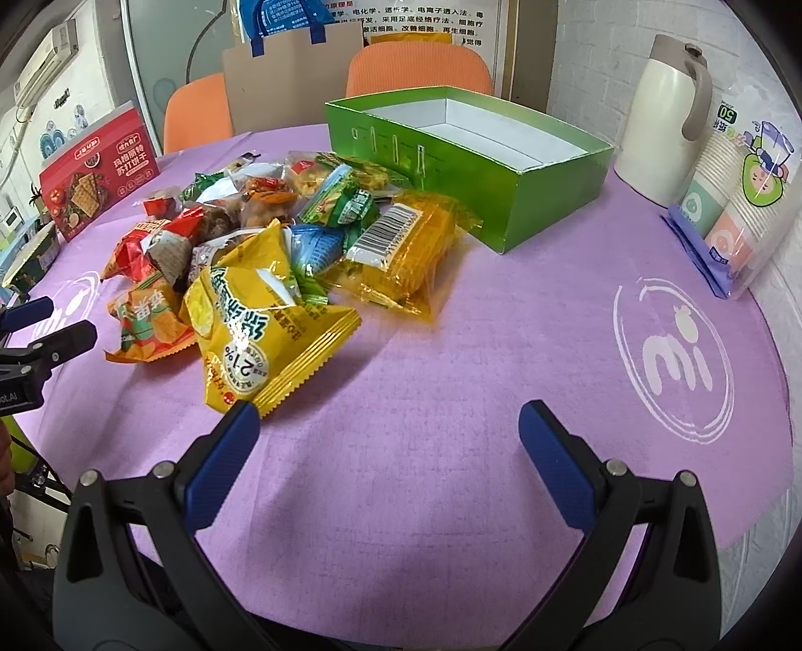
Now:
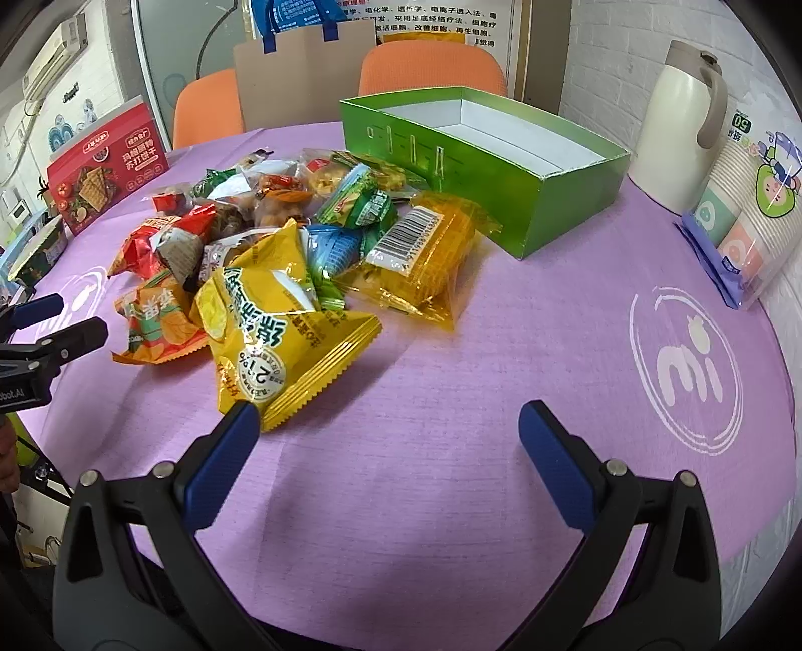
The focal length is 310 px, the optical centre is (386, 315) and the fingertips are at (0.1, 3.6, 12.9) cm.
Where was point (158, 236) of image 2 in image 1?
[148, 239]
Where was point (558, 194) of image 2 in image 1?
[538, 188]
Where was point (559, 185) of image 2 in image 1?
[538, 179]
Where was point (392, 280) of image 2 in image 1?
[373, 276]
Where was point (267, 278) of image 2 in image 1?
[251, 275]
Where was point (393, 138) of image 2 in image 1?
[376, 139]
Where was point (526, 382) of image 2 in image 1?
[507, 373]
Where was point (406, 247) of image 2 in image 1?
[385, 243]
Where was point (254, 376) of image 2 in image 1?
[238, 369]
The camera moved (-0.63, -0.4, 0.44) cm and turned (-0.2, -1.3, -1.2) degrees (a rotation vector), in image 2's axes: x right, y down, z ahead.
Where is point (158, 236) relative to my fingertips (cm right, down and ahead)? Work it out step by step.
Match in image 1: (148, 239)
Lens distortion: too large to triangulate
Depth: about 17.3 cm
Right of the camera: about -16.5 cm
Down from the camera: about -5.7 cm
Offset = (right, down, depth) - fingertips = (-16.5, -5.7, 17.3) - (0.1, 3.6, 12.9) = (-16.6, -9.3, 4.4) cm
Is that point where the fingertips would close? no
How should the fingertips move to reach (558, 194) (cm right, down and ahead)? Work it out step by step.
Match in image 1: (538, 188)
Lens distortion: too large to triangulate
Depth: about 17.8 cm
Right of the camera: about 11.9 cm
Down from the camera: about -8.4 cm
Offset = (right, down, depth) - fingertips = (11.9, -8.4, 17.8) - (0.1, 3.6, 12.9) = (11.8, -12.0, 4.9) cm
Is that point where the fingertips would close? no
